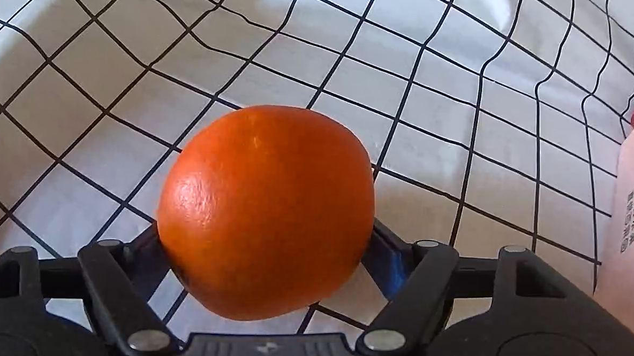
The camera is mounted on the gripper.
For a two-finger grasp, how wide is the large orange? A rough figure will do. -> 6 centimeters
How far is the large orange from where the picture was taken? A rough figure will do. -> 10 centimeters
